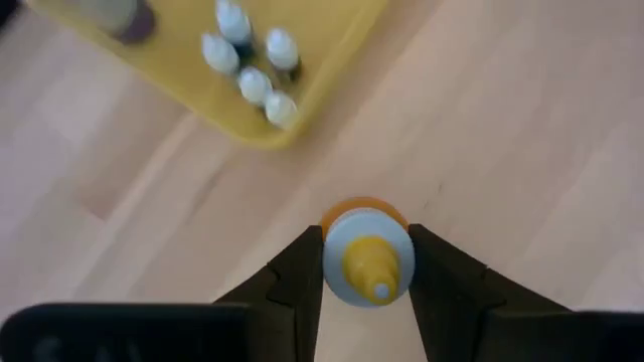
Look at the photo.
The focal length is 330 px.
How far does the camera sit from point [540, 138]? Answer: 22.1 cm.
Out of point [45, 80] and point [414, 260], which is closer in? Answer: Point [414, 260].
If you measured straight from point [335, 313] to point [400, 174] with a ruler, what would you get? Answer: 10.3 cm.
Depth reading at point [335, 313]? Answer: 21.7 cm.
Depth estimate for point [100, 211], please. Answer: 22.6 cm.
How far does the camera sit from point [400, 174]? Answer: 22.1 cm.
How far is it from point [414, 260] over to point [100, 211]? Answer: 23.3 cm.
the camera and point [186, 54] less than 51 cm apart? Answer: Yep.
